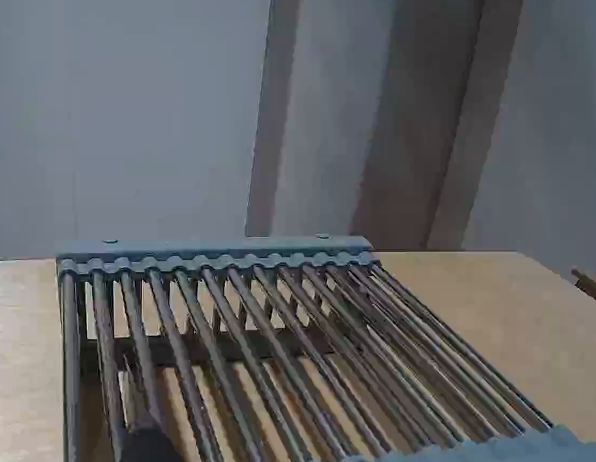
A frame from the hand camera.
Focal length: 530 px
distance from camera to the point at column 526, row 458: 0.19m
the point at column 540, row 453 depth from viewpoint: 0.20m
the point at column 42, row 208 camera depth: 1.51m
